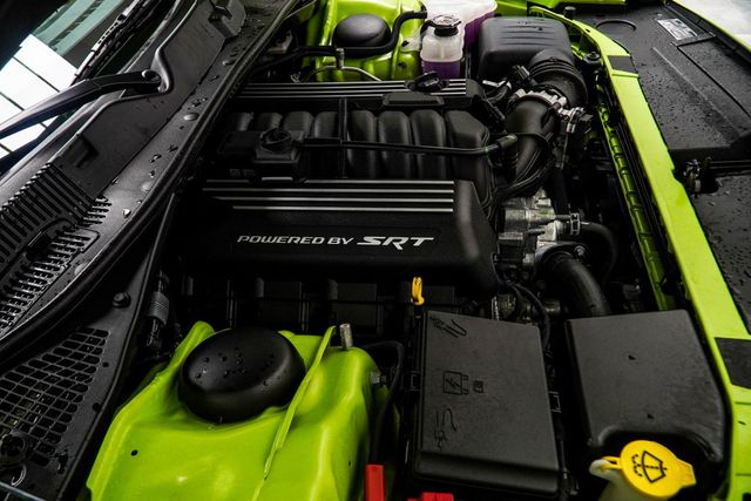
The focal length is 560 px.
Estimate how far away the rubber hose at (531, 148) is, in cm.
107.0
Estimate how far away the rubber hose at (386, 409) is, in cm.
75.0
